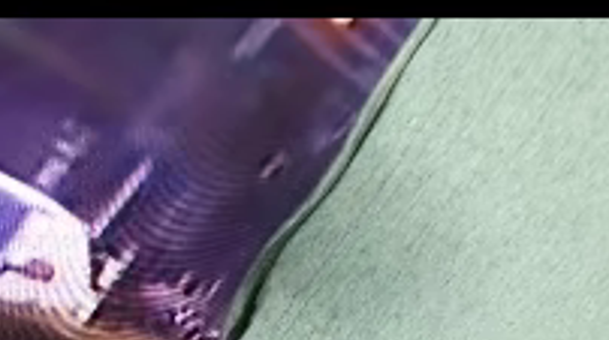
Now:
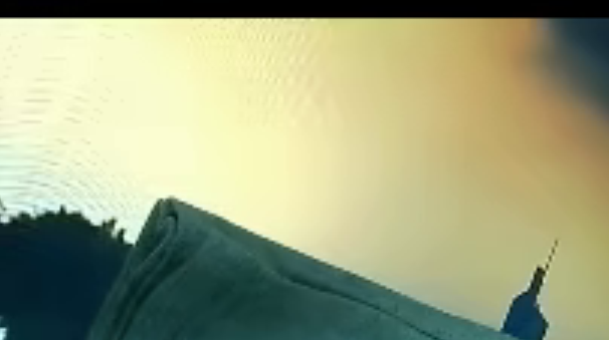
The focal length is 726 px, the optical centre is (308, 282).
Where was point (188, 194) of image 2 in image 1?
out of view
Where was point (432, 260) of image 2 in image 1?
out of view
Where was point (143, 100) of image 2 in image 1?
out of view
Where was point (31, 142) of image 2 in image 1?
out of view
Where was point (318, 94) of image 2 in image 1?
out of view
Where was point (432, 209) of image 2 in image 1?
out of view
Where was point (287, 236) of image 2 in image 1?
out of view
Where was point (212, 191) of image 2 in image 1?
out of view
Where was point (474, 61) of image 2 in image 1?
out of view
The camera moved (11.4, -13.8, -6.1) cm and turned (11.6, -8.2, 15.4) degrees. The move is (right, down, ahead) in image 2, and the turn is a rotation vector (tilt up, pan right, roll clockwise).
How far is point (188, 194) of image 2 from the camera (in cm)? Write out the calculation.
In image 1: out of view, so can't triangulate
Depth by eye ≈ 26.5 cm
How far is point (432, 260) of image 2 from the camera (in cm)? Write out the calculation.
In image 1: out of view, so can't triangulate
Depth by eye ≈ 31.9 cm
